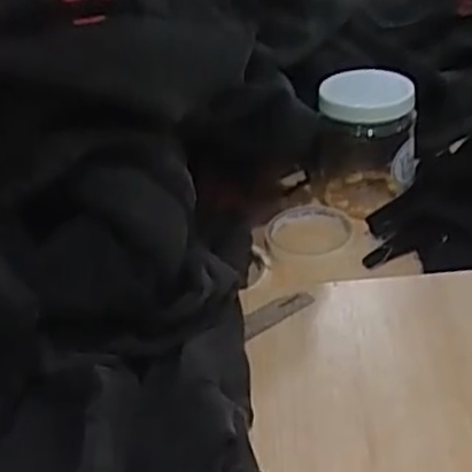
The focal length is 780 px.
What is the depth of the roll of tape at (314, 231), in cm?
76.2
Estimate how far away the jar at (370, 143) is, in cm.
78.5
